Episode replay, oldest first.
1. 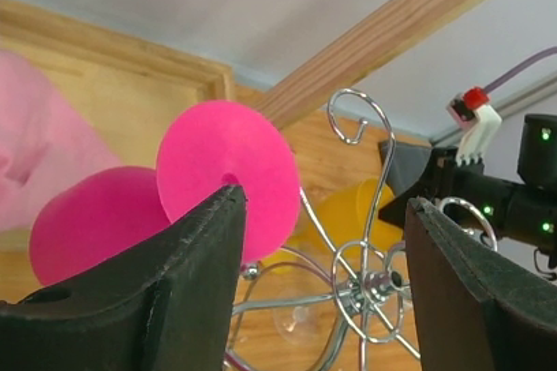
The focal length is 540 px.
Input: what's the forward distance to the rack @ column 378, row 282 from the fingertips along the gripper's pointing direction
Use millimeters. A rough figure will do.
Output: 41
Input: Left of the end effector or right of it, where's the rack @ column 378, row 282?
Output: right
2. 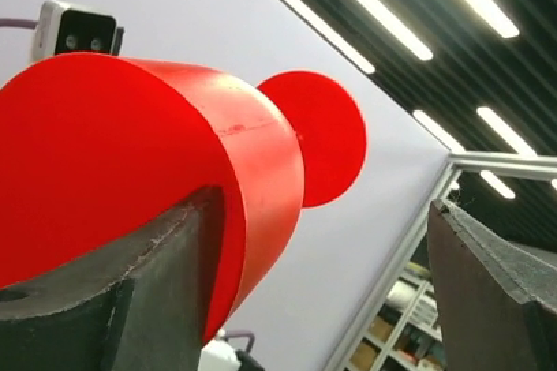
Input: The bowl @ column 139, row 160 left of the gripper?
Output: yep
